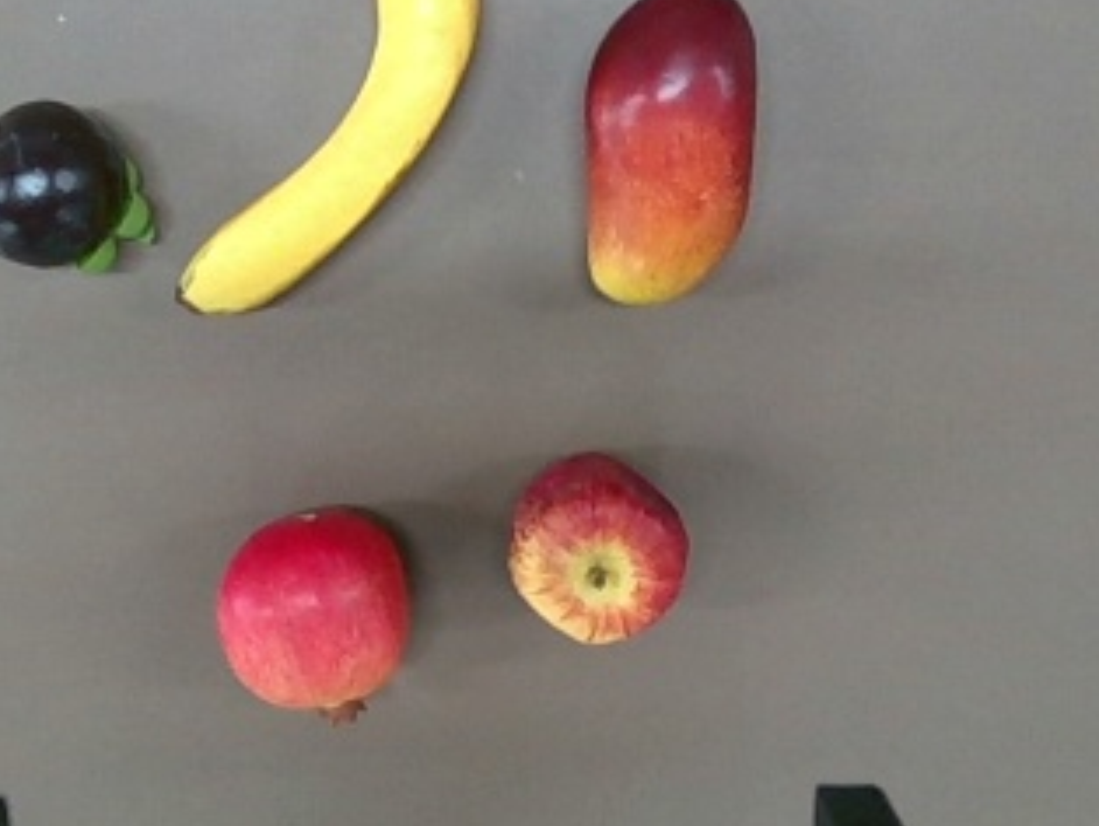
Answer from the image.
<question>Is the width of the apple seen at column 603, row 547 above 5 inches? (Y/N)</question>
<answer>N</answer>
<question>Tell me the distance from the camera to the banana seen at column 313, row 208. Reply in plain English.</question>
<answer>The camera depth at the banana seen at column 313, row 208 is 20.2 inches.</answer>
